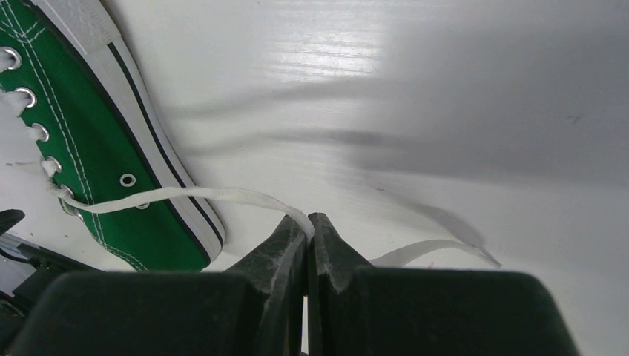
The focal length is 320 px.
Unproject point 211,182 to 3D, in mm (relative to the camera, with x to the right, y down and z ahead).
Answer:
(-72, 4, 229)

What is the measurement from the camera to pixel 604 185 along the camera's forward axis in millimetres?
126

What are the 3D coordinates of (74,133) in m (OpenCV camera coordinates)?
(-0.124, -0.022, 0.165)

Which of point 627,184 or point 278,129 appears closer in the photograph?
point 627,184

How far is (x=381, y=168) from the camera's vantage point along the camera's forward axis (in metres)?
0.164

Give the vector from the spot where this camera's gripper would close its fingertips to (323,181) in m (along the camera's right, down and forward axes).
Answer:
(0.009, -0.016, 0.036)

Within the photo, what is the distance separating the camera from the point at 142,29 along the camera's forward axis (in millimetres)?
166

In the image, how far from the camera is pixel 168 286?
0.033 m

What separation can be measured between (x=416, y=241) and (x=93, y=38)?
20.2 cm

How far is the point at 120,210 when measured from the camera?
0.192 meters

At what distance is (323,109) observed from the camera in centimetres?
15.5

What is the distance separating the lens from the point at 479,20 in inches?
4.24

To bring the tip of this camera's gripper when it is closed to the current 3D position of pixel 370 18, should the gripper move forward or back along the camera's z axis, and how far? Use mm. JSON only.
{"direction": "back", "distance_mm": 28}

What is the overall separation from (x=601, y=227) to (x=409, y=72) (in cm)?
10.8

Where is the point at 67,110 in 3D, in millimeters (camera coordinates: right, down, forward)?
(-124, -34, 160)

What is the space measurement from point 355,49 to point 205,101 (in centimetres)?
9.4

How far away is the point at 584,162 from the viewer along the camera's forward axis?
0.405 ft

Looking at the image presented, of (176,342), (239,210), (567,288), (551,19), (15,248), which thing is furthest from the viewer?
(15,248)

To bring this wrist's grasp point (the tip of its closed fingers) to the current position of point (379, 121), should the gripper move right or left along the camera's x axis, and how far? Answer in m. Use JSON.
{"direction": "right", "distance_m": 0.033}

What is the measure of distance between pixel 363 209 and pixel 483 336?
158mm

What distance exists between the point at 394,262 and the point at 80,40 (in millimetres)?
209

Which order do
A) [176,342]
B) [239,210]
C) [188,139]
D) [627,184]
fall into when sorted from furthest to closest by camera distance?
[239,210], [188,139], [627,184], [176,342]

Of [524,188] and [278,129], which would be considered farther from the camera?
[278,129]

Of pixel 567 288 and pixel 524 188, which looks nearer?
pixel 524 188

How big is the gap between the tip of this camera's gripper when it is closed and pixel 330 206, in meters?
0.049

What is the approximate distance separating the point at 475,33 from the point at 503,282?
10.5 cm

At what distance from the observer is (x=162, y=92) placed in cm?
19.0
